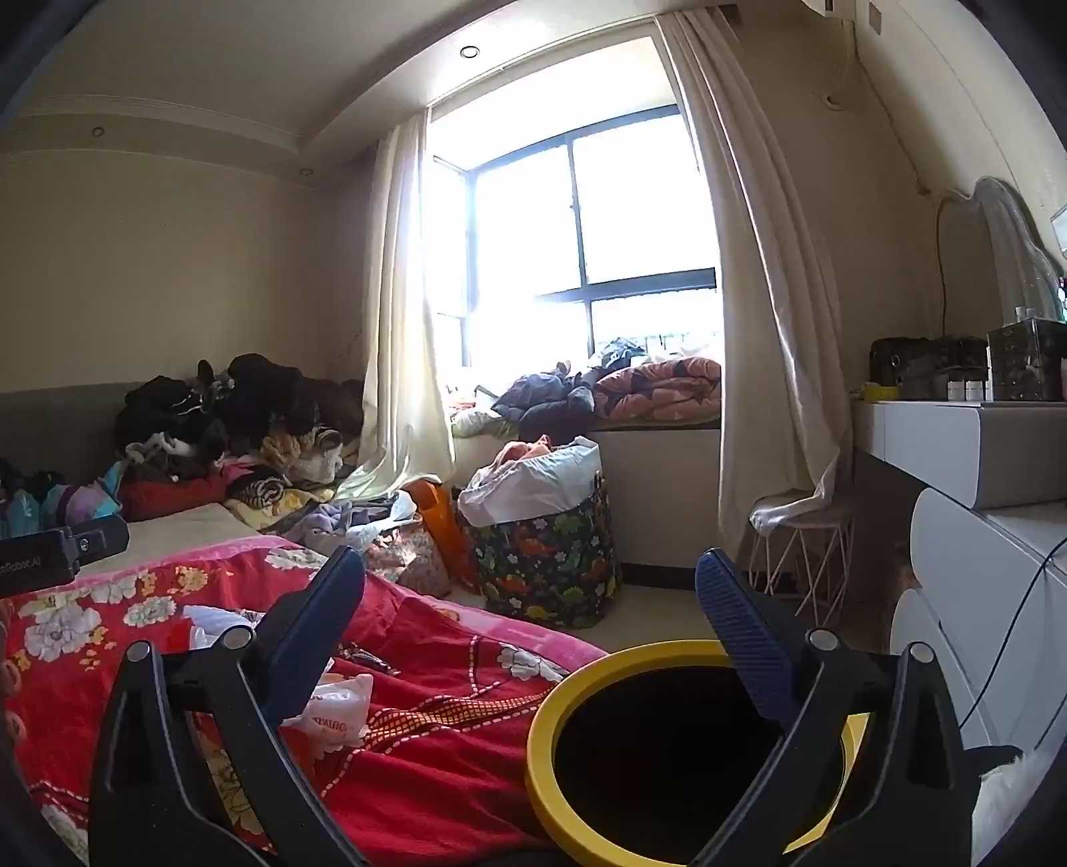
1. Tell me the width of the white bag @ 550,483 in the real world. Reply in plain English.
It's about 18.9 centimetres across.
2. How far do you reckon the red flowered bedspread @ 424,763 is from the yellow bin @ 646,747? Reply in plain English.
The distance is about 23.7 centimetres.
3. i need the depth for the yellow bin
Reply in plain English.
That's 32.9 centimetres.
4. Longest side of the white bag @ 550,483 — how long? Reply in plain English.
It comes to about 50.8 centimetres.
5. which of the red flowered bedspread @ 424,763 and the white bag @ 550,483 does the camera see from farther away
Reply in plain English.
The white bag, I'd say.
